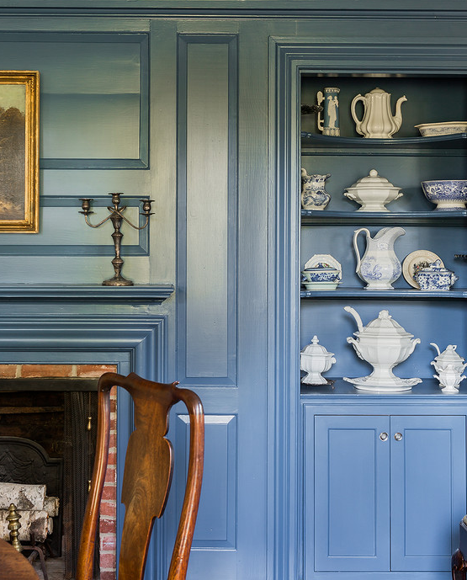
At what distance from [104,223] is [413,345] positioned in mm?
1545

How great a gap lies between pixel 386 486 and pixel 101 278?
5.25 ft

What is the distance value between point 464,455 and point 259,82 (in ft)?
6.31

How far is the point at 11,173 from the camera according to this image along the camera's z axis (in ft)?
10.5

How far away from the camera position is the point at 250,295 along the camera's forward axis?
127 inches

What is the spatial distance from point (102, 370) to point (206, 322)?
520 millimetres

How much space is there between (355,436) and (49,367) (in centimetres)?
142

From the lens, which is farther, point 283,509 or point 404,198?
point 404,198

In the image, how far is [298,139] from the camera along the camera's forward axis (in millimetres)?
3256

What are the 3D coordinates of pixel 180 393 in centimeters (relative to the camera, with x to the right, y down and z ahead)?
(-12, 23, 158)

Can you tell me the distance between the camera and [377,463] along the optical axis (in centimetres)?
319

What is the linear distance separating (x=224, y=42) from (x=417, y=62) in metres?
0.88

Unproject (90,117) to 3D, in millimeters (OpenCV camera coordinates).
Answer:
(-648, -779, 3242)

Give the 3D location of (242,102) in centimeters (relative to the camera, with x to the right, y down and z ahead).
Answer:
(4, -84, 325)

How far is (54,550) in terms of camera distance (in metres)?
3.32

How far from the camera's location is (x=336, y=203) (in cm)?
369

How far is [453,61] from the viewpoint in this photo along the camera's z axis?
10.9 feet

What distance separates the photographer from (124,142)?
10.6 feet

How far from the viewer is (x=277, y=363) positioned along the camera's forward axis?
3.21 meters
